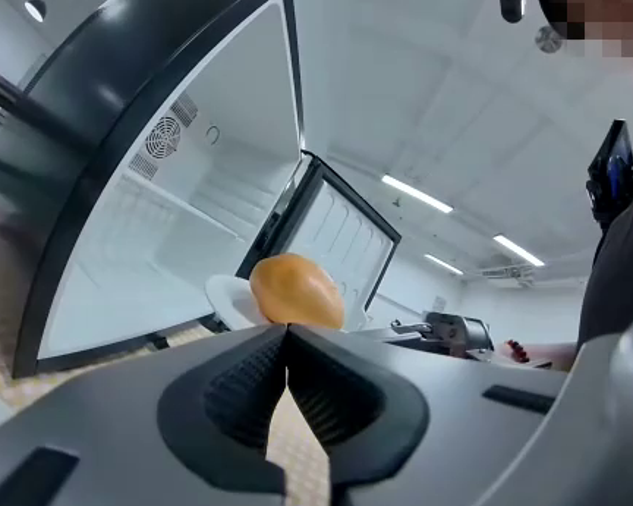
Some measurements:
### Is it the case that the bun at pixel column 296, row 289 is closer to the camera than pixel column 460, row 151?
Yep.

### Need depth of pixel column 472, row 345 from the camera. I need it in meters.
Around 0.185 meters.

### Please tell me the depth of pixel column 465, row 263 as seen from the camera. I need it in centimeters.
Around 606.3 centimeters.

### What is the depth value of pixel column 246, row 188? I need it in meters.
Around 0.491 meters.

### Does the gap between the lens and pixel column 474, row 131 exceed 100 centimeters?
Yep.

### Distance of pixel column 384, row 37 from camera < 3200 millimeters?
Yep.

